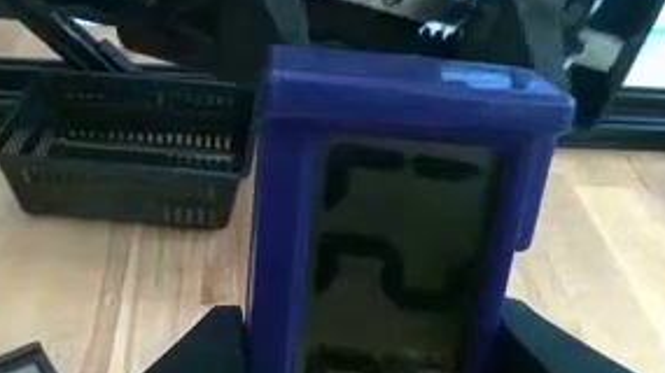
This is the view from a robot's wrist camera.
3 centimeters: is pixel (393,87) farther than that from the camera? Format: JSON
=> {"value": true}
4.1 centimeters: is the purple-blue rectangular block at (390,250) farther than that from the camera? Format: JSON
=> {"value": true}
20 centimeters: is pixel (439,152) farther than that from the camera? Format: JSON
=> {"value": false}
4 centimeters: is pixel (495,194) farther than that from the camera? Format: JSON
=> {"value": true}
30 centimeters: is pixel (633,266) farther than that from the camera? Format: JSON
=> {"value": true}
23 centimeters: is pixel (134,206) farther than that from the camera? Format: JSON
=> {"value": true}
